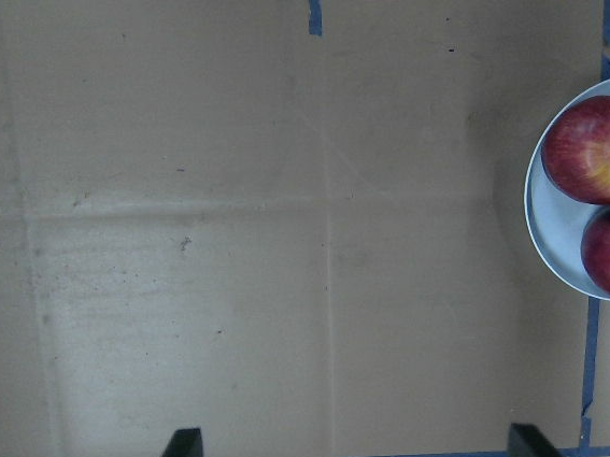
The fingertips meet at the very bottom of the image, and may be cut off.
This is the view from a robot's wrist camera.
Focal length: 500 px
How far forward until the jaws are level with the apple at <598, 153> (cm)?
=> 20.0
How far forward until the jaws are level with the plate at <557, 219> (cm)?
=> 26.7
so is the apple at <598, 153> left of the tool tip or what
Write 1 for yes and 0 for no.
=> 0
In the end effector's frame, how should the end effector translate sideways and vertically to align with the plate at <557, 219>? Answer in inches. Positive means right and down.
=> (7.4, -2.5)
